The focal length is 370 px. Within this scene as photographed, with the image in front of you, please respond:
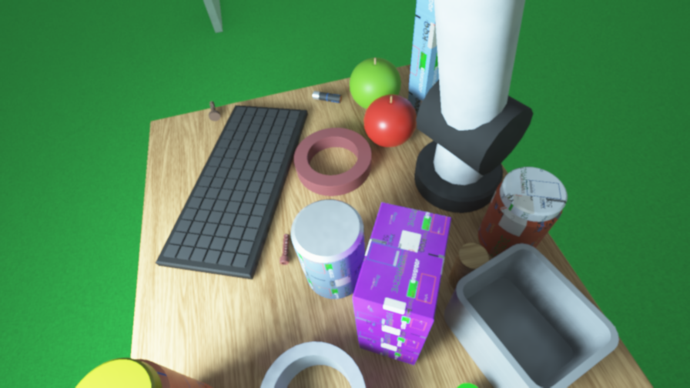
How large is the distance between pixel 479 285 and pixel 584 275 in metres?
1.096

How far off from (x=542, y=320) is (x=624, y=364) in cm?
8.3

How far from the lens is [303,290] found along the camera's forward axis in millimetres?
447

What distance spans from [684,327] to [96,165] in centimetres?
235.5

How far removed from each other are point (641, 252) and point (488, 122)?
4.285 feet

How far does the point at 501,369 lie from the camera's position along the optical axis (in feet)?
1.100

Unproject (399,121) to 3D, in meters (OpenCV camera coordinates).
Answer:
(0.077, -0.103, 0.517)

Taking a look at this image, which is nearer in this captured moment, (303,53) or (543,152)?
(543,152)

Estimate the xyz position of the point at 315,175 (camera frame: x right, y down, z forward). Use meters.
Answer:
(-0.042, -0.026, 0.519)

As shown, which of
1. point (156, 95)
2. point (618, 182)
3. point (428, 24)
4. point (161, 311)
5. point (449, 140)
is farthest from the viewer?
point (156, 95)

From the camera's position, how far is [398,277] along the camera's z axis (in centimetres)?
27.9

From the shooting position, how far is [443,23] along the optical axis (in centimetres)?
28.8

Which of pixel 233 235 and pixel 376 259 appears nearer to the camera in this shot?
pixel 376 259

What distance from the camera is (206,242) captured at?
0.476 meters

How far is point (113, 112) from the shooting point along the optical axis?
6.318 feet

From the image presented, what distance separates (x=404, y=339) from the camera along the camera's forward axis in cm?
32.0

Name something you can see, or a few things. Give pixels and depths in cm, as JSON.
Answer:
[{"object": "cylinder", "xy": [467, 262], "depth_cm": 38.2}, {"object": "keyboard", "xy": [236, 194], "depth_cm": 51.8}, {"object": "can", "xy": [329, 246], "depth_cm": 35.6}, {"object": "battery", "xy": [327, 97], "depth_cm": 63.4}]

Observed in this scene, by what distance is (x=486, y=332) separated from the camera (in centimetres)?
33.1
